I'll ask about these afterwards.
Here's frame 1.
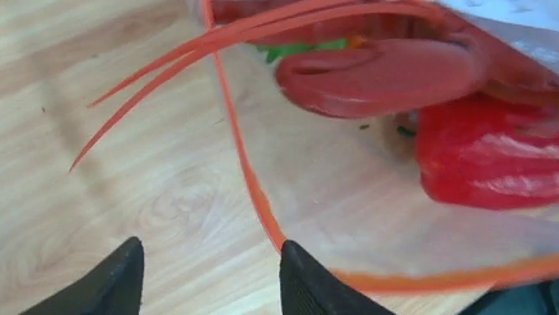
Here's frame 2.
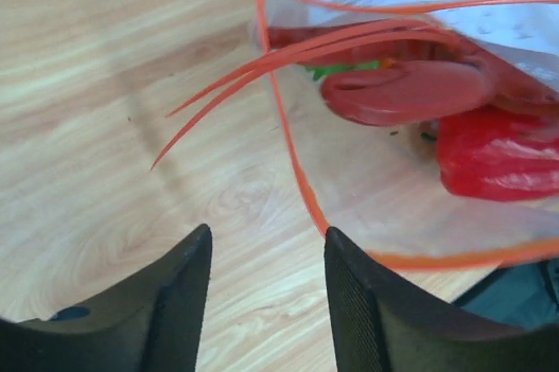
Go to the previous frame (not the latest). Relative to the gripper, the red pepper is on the right.
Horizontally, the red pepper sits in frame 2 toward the right.
